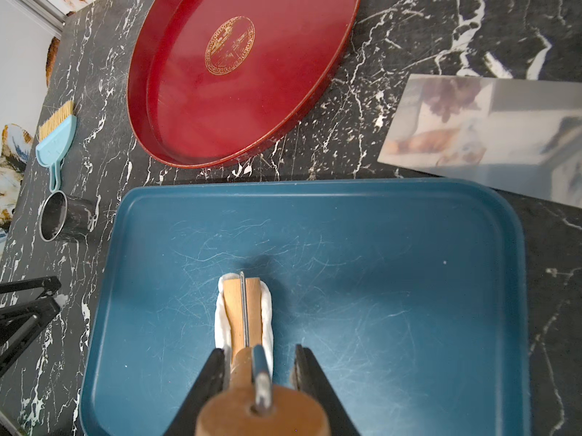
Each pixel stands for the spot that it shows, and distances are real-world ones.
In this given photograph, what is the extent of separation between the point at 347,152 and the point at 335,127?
0.026 m

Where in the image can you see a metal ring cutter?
(64,215)

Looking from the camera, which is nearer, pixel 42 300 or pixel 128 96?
pixel 42 300

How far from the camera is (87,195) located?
343 millimetres

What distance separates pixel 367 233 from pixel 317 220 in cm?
4.0

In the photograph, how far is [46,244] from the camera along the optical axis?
1.183 ft

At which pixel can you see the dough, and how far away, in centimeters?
[266, 313], 18.8 centimeters

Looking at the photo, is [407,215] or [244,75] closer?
[407,215]

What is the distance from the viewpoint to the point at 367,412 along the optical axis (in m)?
0.171

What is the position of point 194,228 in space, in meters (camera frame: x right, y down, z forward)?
(-0.104, 0.011, 0.251)

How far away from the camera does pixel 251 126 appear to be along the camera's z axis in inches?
9.95

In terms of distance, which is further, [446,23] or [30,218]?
[30,218]

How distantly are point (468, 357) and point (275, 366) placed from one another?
12.7 cm

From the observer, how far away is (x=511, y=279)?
0.160 m

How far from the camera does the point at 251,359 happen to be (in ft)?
0.270

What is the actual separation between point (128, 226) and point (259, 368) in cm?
29.6

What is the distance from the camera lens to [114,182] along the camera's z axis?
1.064 ft

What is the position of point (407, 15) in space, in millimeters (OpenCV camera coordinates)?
(97, -160, 222)

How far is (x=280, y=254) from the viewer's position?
213mm
